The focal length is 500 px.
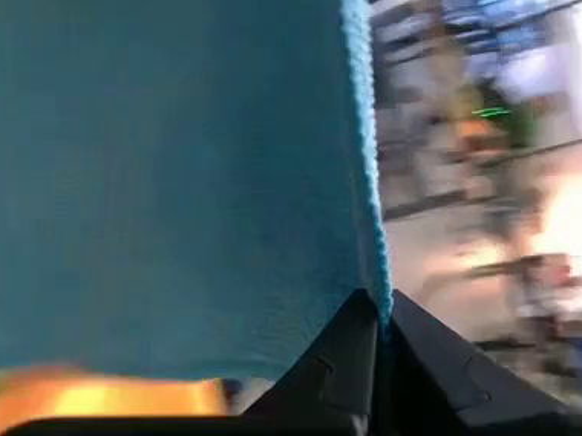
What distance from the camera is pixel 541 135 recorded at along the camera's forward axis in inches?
124.73

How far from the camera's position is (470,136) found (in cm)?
323.0

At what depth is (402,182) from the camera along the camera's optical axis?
336.6 centimetres

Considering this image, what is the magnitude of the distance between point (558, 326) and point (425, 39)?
2125 millimetres

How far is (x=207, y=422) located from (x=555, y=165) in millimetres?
3620

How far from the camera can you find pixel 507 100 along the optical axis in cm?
320.9

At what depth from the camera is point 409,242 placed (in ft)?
11.157

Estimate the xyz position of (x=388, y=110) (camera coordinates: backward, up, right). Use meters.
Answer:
(-3.347, 0.728, 0.666)

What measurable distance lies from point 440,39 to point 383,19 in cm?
40.0

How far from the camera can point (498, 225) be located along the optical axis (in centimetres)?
324.7

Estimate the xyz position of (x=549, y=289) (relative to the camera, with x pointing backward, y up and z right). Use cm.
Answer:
(-319.0, -48.2, 173.3)

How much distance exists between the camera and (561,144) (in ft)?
10.359

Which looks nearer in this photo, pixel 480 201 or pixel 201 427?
pixel 201 427

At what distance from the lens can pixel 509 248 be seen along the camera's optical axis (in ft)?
10.594

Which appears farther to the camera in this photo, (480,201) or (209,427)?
(480,201)

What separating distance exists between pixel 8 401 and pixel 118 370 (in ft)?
0.915

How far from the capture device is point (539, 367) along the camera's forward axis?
3.204 meters

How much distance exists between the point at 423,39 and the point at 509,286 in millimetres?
1758

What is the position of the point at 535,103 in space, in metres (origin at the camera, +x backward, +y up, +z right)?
(-3.168, 0.761, 1.616)
